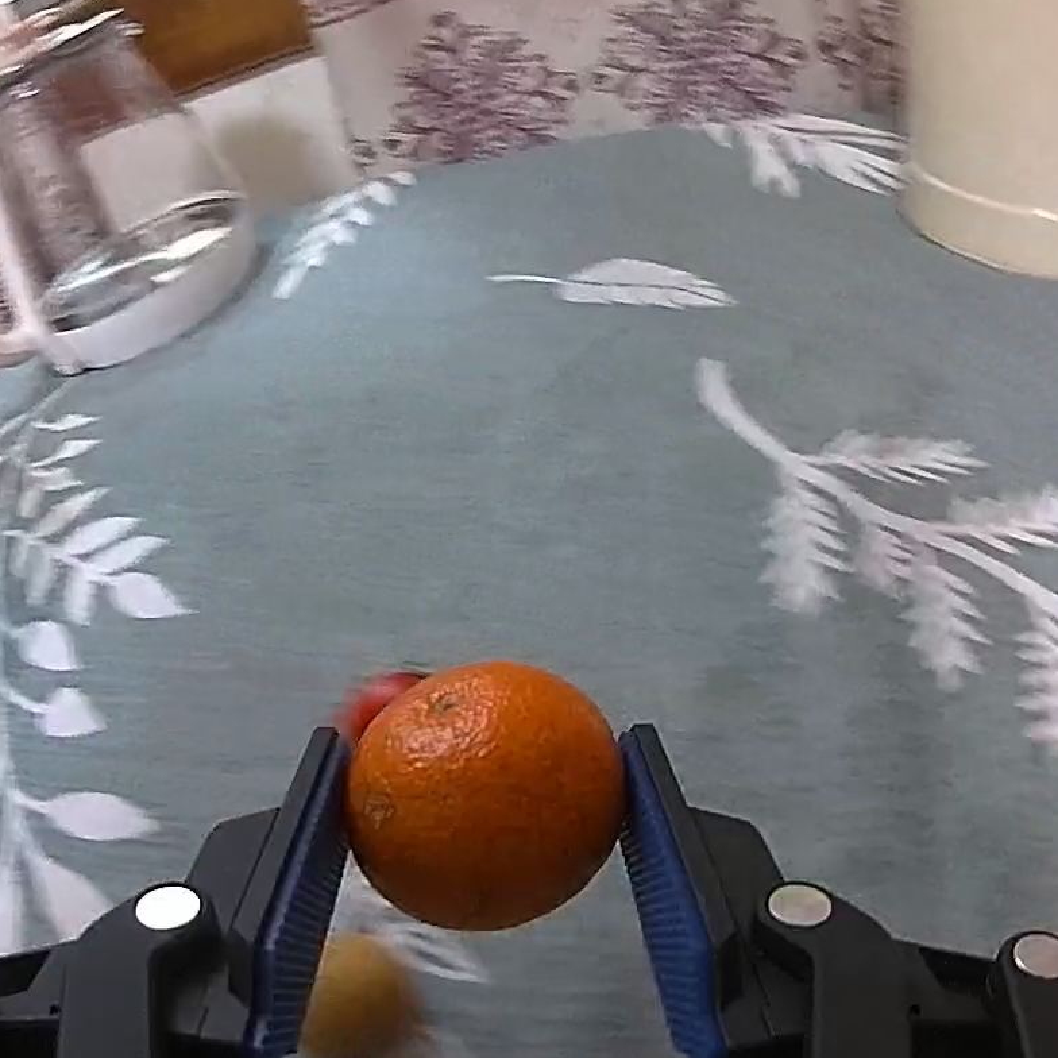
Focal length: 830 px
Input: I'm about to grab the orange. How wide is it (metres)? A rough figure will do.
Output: about 0.04 m
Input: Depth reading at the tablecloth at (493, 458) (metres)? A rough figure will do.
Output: about 0.27 m
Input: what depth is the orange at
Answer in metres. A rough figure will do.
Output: about 0.10 m
